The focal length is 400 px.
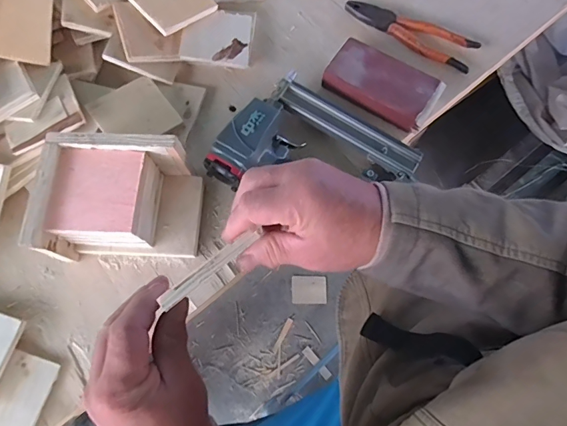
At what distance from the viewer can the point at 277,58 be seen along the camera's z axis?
57.9 centimetres

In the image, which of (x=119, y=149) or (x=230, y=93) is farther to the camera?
(x=230, y=93)

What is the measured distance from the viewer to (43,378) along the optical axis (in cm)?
44.8

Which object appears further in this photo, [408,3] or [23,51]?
[408,3]

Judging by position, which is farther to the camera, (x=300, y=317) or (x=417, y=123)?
(x=300, y=317)

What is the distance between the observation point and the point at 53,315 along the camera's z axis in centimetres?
47.5

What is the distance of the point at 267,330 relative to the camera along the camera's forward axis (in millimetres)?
1072

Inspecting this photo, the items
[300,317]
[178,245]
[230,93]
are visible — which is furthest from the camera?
[300,317]

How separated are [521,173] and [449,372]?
0.863 meters

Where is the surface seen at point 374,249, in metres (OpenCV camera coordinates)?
(0.066, 0.026, 0.290)

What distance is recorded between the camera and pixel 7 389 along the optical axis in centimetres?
44.6

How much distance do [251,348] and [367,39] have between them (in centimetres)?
80.2

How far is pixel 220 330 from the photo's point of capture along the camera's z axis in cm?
107.7

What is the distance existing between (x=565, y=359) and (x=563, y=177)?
1027mm

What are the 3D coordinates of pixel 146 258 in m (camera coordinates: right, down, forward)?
(-0.167, 0.054, 0.491)

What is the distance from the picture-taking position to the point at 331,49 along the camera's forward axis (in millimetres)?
578

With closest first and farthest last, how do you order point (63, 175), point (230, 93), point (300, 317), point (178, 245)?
point (63, 175)
point (178, 245)
point (230, 93)
point (300, 317)

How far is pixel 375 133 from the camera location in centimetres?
50.8

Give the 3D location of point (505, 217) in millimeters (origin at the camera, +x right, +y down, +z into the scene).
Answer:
(167, 3, 302)

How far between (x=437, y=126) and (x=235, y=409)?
0.971 meters

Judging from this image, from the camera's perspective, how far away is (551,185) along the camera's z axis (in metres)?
1.050

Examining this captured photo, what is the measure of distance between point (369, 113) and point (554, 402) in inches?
15.80

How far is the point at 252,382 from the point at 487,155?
909 millimetres
